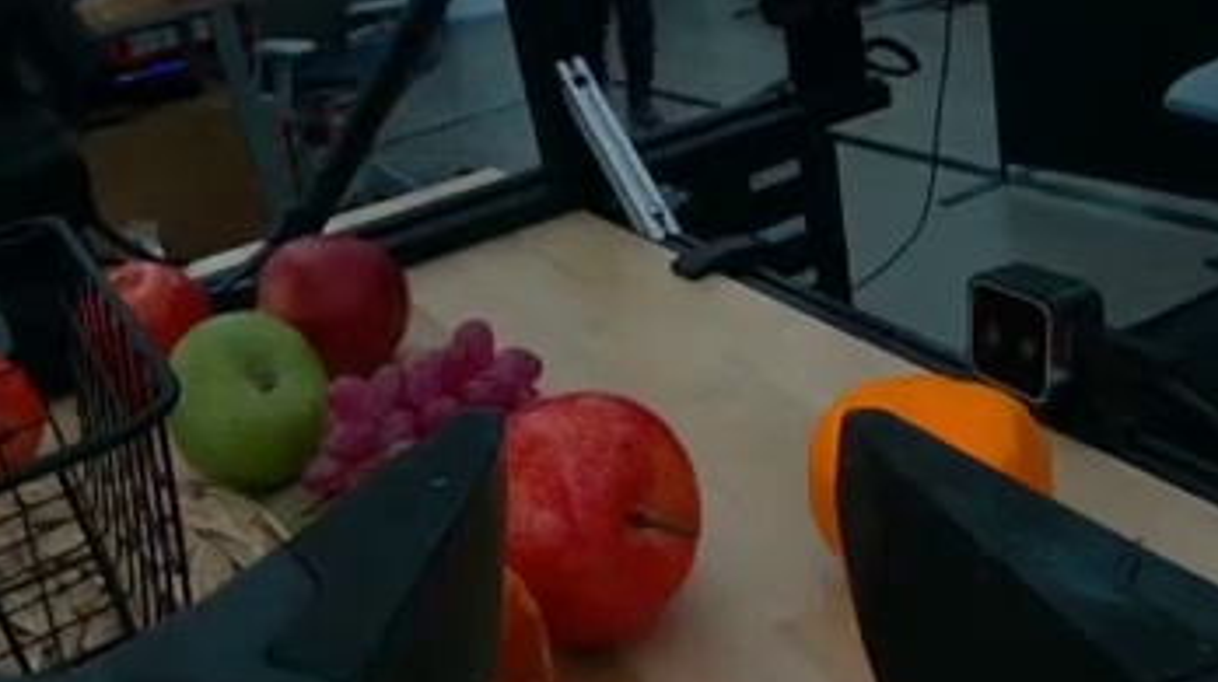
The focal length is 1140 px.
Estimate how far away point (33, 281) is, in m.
0.661
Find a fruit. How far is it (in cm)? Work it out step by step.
Pixel: (600, 477)
Edge pixels: (599, 392), (607, 644)
Size in the image = sqrt((607 - 599)^2 + (644 - 392)^2) = 252 px
Physical size ≈ 8.2 cm
Distance = focal length * physical size / size in the image = 1140 * 8.2 / 252 = 37.1 cm
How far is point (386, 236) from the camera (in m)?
0.823
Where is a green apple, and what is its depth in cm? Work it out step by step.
Pixel: (243, 361)
Edge pixels: (244, 491), (253, 313)
Size in the image = sqrt((253 - 244)^2 + (491 - 313)^2) = 178 px
Physical size ≈ 8.2 cm
Distance = focal length * physical size / size in the image = 1140 * 8.2 / 178 = 52.5 cm
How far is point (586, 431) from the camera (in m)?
0.372
